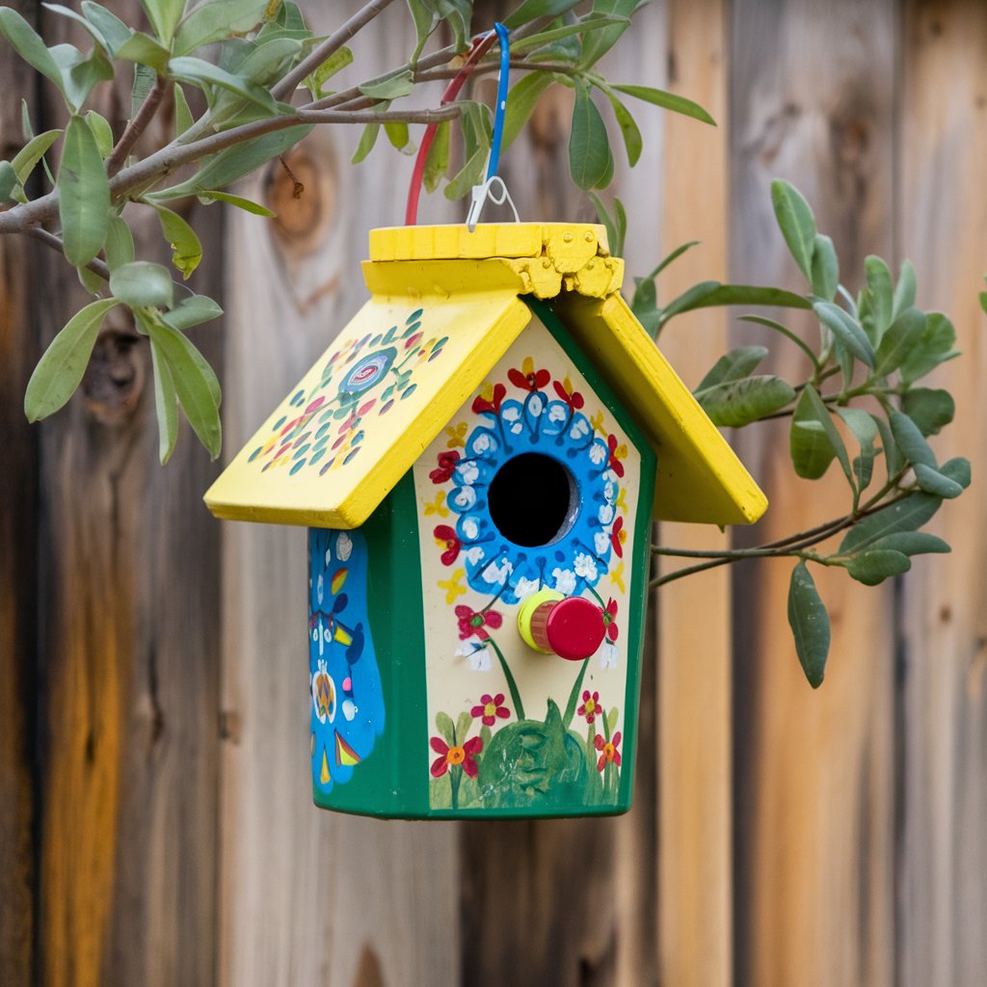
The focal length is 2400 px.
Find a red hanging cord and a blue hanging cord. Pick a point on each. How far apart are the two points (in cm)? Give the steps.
Red hanging cord: pixel (433, 127), depth ≈ 87.7 cm
Blue hanging cord: pixel (498, 100), depth ≈ 82.5 cm
Gap in the image plane ≈ 2.4 cm
Depth gap = 87.7 − 82.5 = 5.2 cm
Distance = √(gap in the image plane² + depth gap²) = √(2.4² + 5.2²) = 5.7 cm
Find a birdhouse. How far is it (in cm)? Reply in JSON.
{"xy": [482, 520], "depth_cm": 83.6}
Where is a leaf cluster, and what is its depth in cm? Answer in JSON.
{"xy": [839, 410], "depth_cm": 92.5}
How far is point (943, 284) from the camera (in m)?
1.13
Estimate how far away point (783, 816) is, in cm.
111.2
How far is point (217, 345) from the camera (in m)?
0.98
